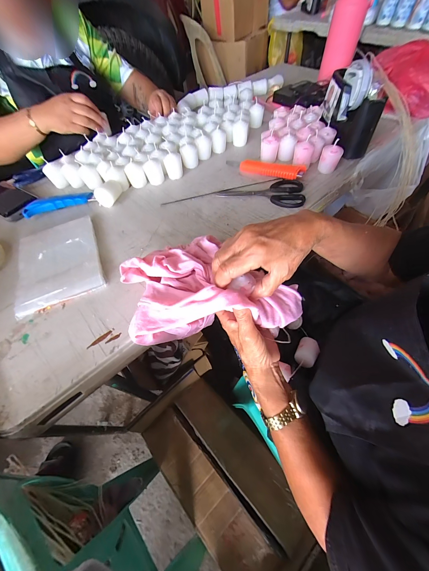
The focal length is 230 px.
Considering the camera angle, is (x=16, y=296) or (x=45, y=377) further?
(x=16, y=296)

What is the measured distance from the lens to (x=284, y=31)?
53.00 inches

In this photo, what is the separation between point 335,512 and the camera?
218 mm

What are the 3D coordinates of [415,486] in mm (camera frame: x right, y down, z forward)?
(134, 134, 150)

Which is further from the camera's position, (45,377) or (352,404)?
(45,377)

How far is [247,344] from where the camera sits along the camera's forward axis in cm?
26.8

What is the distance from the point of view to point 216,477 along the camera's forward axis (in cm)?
59.9

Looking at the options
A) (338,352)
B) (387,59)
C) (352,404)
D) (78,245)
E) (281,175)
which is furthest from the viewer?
(387,59)

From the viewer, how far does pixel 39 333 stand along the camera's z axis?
319 mm

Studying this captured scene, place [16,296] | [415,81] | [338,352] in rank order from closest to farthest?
[338,352]
[16,296]
[415,81]

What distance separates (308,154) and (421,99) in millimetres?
384

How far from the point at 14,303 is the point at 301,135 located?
61.5cm

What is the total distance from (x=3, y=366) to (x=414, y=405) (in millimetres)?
447

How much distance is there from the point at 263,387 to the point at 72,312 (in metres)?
0.29

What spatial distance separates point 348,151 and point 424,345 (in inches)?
19.68

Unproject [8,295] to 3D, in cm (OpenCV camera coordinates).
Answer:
(-32.5, 1.5, 35.7)

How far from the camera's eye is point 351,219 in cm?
73.0

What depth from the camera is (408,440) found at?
0.537 feet

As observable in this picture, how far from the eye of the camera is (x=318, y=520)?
0.25 meters

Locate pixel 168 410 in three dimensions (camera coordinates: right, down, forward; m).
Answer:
(-0.138, 0.377, 0.678)

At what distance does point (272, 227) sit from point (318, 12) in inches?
68.72

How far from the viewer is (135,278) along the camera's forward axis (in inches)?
12.30

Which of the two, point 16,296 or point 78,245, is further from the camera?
point 78,245
